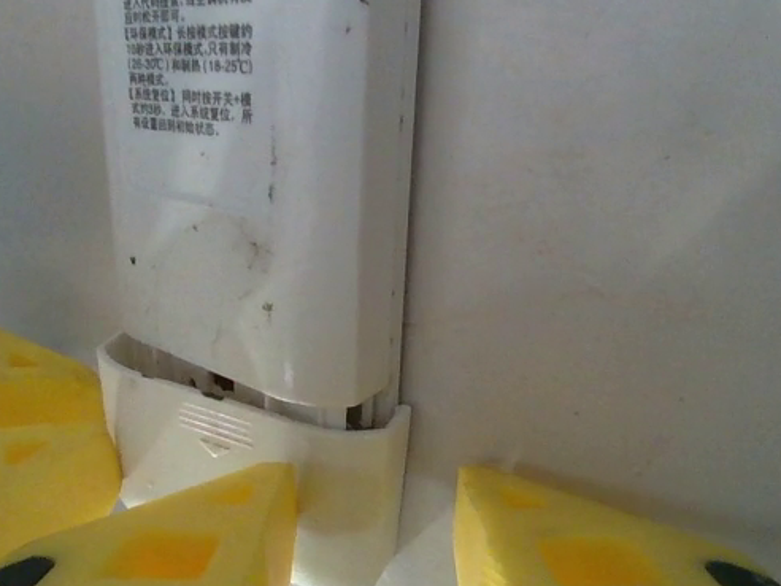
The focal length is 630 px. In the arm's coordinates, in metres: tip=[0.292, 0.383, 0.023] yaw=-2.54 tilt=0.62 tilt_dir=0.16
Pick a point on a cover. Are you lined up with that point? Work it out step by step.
Cover: at (338, 501)
Going straight down, the gripper lands at: (375, 493)
Error right in the picture ≈ -0.003 m
Error up in the picture ≈ 0.001 m
Picture right, in the arm's axes = (cos(yaw), sin(yaw)) = (cos(-2.54), sin(-2.54)) = (-0.824, -0.566)
Picture up, in the arm's axes = (-sin(yaw), cos(yaw)) = (0.566, -0.824)
Move = error right × picture right + error up × picture up = -0.003 × (-0.824, -0.566) + 0.001 × (0.566, -0.824) = (0.003, 0.001) m
New position = tip + move = (0.292, 0.383) + (0.003, 0.001) = (0.295, 0.384) m
Length of the move = √(0.003² + 0.001²) = 0.003 m
Lined up (within 0.02 m)? 0.003 < 0.02, so yes
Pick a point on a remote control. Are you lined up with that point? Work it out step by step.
Remote control: at (259, 127)
Going straight down, the gripper lands at: (375, 493)
Error right in the picture ≈ -0.011 m
Error up in the picture ≈ 0.053 m
Picture right, in the arm's axes = (cos(yaw), sin(yaw)) = (cos(-2.54), sin(-2.54)) = (-0.824, -0.566)
Picture up, in the arm's axes = (-sin(yaw), cos(yaw)) = (0.566, -0.824)
Move = error right × picture right + error up × picture up = -0.011 × (-0.824, -0.566) + 0.053 × (0.566, -0.824) = (0.039, -0.037) m
New position = tip + move = (0.292, 0.383) + (0.039, -0.037) = (0.331, 0.346) m
Length of the move = √(0.039² + (-0.037)²) = 0.054 m
Lined up (within 0.02 m)? 0.054 ≥ 0.02, so no
